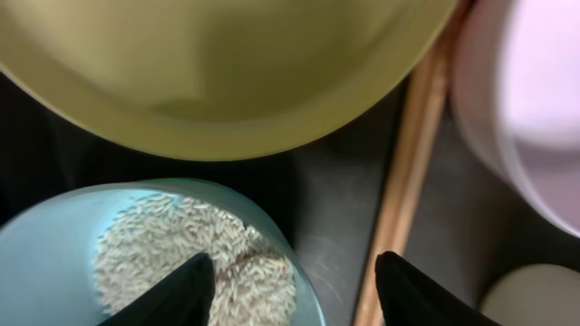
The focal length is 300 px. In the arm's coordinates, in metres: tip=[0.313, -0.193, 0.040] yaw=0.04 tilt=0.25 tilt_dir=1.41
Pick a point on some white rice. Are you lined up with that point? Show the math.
White rice: at (174, 226)
Spot straight below the gripper: (285, 214)
Gap right in the image: about -0.049 m
Gap up in the image: about -0.002 m
Image right, in the arm's axes = (cos(yaw), sin(yaw)) = (cos(0.04), sin(0.04)) = (0.999, 0.040)
Image up, in the arm's axes = (-sin(yaw), cos(yaw)) = (-0.040, 0.999)
Move = gap right * image right + gap up * image up = -0.049 * (0.999, 0.040) + (-0.002) * (-0.040, 0.999) = (-0.049, -0.004) m
New position = tip + move = (0.313, -0.193) + (-0.049, -0.004) = (0.264, -0.197) m
Length of the move = sqrt((-0.049)^2 + (-0.004)^2) = 0.049 m
Lined up (within 0.02 m)? 0.049 >= 0.02, so no
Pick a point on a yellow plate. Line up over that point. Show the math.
Yellow plate: at (198, 80)
Spot straight below the gripper: (285, 214)
Gap right in the image: about -0.038 m
Gap up in the image: about 0.062 m
Image right, in the arm's axes = (cos(yaw), sin(yaw)) = (cos(0.04), sin(0.04)) = (0.999, 0.040)
Image up, in the arm's axes = (-sin(yaw), cos(yaw)) = (-0.040, 0.999)
Move = gap right * image right + gap up * image up = -0.038 * (0.999, 0.040) + 0.062 * (-0.040, 0.999) = (-0.040, 0.060) m
New position = tip + move = (0.313, -0.193) + (-0.040, 0.060) = (0.273, -0.133) m
Length of the move = sqrt((-0.040)^2 + 0.060^2) = 0.072 m
Lined up before moving (within 0.02 m)? 0.072 >= 0.02, so no
